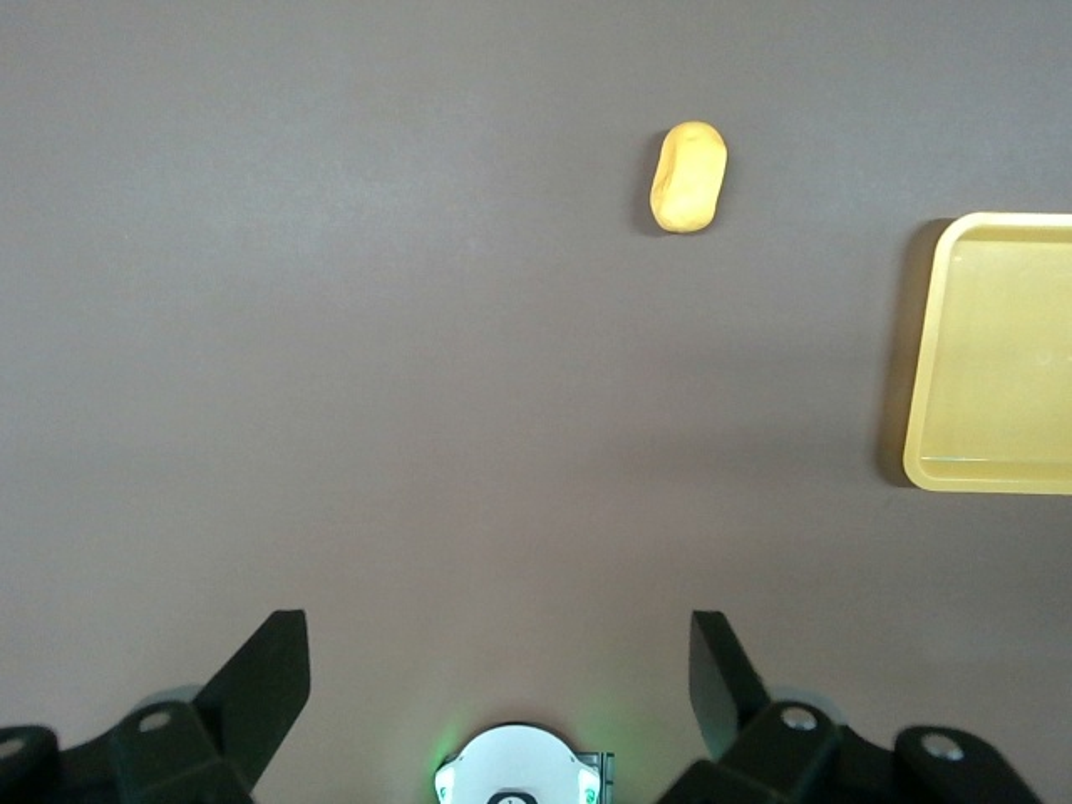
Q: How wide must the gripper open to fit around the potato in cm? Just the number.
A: 5.8
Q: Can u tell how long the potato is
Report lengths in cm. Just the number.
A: 9.2
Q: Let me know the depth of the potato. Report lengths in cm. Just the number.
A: 54.2
